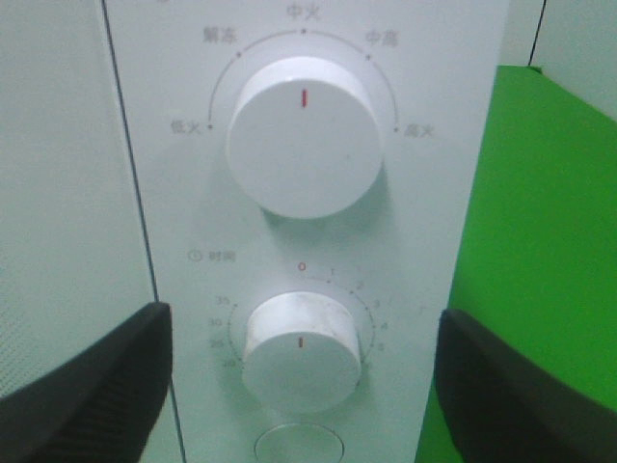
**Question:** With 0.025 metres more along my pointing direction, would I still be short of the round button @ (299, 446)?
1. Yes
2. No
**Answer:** 1

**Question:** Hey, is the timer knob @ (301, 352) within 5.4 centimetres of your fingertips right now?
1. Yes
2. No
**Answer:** 1

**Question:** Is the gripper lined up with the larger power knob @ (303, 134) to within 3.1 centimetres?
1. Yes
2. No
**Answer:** 2

